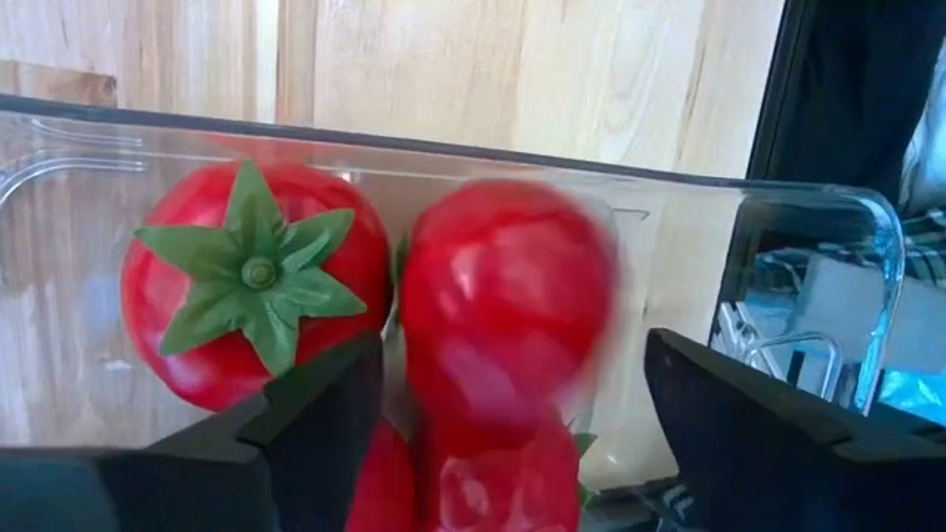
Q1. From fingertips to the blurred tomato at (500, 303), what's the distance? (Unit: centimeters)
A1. about 1.8cm

